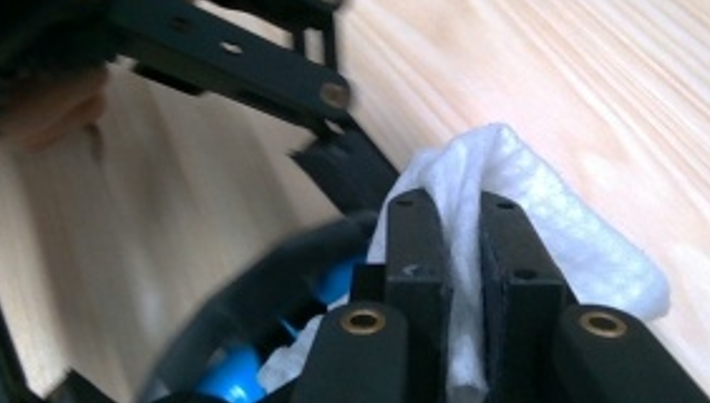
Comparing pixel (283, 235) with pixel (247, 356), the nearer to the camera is pixel (247, 356).
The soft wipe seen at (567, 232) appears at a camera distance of ninety-five millimetres.
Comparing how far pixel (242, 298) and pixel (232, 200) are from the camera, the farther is pixel (232, 200).
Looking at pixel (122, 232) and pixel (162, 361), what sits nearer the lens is pixel (162, 361).
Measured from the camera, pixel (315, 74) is one hundred eighteen millimetres away.
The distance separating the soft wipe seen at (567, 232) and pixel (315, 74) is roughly sixty-one millimetres.
